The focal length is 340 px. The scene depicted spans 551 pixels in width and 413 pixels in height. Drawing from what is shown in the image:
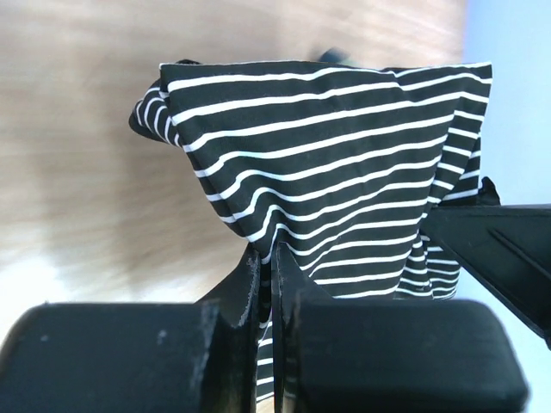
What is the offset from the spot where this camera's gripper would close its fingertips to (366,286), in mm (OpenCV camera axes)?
(52, 24, 32)

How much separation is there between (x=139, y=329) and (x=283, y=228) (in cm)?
11.0

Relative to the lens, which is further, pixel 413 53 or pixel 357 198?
pixel 413 53

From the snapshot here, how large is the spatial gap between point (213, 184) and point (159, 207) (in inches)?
5.15

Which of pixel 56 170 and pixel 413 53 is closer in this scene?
pixel 56 170

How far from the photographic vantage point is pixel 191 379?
31 millimetres

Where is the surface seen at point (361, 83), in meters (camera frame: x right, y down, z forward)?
(0.037, -0.055, 0.147)

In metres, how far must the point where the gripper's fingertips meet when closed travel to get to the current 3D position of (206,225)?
0.120

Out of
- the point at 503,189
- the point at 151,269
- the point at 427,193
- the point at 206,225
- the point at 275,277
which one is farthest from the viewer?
the point at 503,189

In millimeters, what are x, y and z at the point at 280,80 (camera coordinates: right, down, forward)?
(1, -48, 126)

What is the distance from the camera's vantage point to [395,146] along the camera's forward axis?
0.159m

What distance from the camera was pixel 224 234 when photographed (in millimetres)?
271

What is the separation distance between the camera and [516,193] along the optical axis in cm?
53.6

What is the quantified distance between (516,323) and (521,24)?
47.7 cm

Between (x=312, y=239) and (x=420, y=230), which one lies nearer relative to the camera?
(x=312, y=239)

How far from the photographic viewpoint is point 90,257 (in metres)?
0.208

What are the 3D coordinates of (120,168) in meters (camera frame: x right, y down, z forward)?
(-0.098, -0.025, 0.212)

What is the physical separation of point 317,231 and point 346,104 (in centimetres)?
5.5

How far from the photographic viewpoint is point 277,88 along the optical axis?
0.125 metres

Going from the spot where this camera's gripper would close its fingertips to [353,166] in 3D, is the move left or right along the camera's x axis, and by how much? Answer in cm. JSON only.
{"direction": "right", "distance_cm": 3.7}

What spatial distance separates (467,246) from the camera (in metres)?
0.180

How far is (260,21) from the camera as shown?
263mm

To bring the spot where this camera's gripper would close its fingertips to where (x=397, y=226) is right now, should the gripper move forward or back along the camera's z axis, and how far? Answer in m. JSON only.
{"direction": "forward", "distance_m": 0.026}

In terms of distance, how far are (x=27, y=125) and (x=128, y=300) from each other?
0.122 m

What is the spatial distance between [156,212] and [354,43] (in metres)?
0.258

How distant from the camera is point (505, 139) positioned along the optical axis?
0.536 m

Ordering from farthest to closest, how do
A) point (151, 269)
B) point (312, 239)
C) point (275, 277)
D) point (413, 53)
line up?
point (413, 53) → point (151, 269) → point (312, 239) → point (275, 277)
